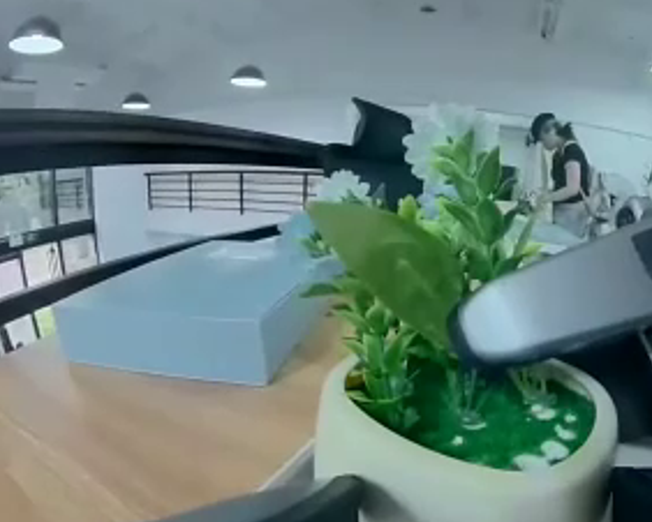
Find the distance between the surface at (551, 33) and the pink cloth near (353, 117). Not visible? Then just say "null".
null

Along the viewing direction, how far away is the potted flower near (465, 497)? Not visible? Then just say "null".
approx. 0.063 meters

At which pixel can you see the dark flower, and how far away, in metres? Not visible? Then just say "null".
null

